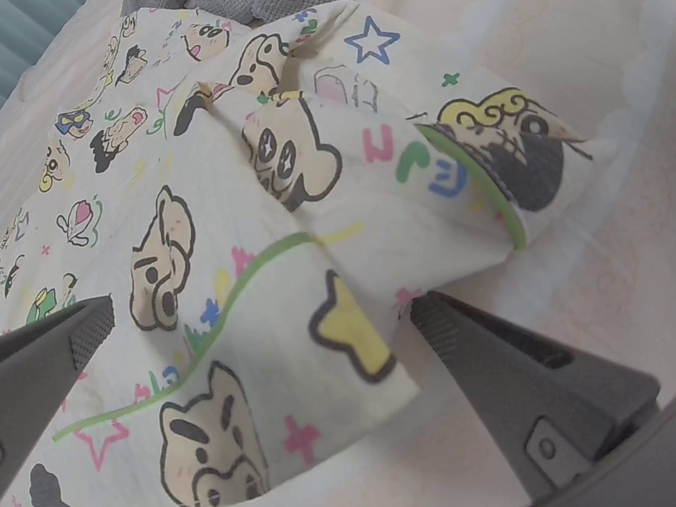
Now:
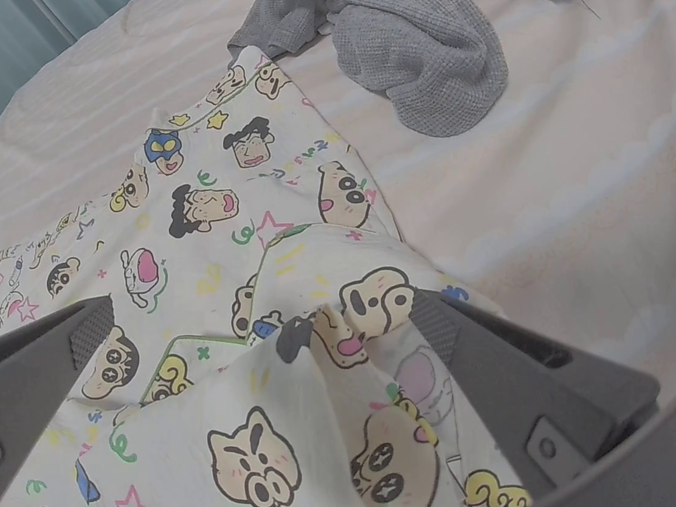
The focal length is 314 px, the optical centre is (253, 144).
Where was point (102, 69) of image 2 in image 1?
[8, 143]
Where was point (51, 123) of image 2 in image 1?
out of view
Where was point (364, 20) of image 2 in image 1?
out of view
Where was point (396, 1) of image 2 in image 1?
out of view
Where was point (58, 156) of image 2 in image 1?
out of view
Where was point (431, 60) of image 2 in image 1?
out of view
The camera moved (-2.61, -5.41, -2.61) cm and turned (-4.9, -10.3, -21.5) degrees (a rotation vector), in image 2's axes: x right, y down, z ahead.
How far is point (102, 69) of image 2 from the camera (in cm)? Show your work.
Same point in image 1: (8, 143)
Lens distortion: too large to triangulate
Estimated depth: about 66.4 cm
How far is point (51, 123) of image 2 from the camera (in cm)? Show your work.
Same point in image 1: out of view, so can't triangulate
Estimated depth: about 60.7 cm
